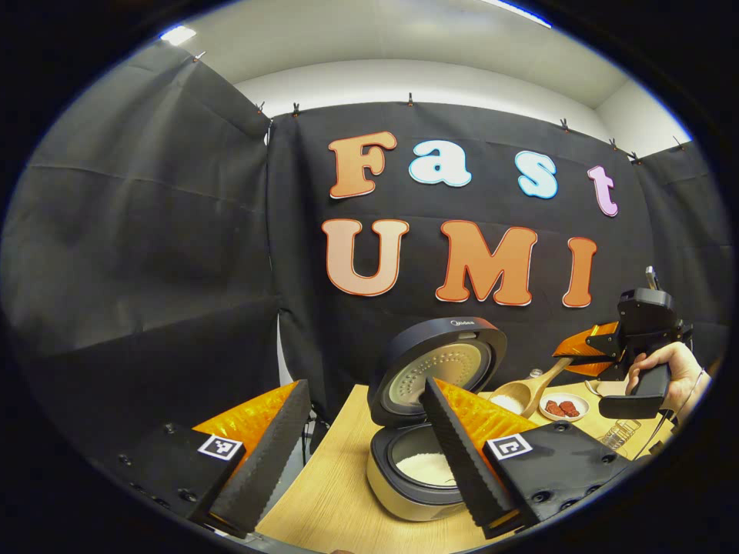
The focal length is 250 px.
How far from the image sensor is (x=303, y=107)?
2.940ft

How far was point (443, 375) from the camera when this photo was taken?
1.192 feet

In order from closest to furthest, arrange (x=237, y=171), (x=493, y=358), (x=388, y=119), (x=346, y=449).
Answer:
(x=493, y=358), (x=346, y=449), (x=237, y=171), (x=388, y=119)

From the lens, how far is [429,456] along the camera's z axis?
37.0 centimetres

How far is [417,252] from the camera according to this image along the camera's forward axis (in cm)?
85.8

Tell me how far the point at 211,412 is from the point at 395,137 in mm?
1301

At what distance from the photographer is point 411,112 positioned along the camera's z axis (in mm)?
814

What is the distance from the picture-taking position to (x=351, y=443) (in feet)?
1.612

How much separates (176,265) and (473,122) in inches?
46.55

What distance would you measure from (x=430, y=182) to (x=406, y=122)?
0.339 metres

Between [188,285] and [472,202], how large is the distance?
37.49 inches

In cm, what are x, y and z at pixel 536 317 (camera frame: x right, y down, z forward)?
(62.9, 16.8, 75.7)

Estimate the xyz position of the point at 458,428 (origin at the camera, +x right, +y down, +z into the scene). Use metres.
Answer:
(0.040, 0.076, 0.084)

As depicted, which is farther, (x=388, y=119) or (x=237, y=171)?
(x=388, y=119)

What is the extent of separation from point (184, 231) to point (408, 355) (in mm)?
634

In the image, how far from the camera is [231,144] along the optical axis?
655mm

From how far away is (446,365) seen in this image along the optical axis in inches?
13.91

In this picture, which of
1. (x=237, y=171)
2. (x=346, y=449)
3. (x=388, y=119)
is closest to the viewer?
(x=346, y=449)

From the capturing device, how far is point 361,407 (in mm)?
697

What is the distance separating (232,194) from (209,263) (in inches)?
11.73

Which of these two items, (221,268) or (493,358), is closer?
(493,358)

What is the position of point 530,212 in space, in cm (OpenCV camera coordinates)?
(59.6, -27.2, 74.3)
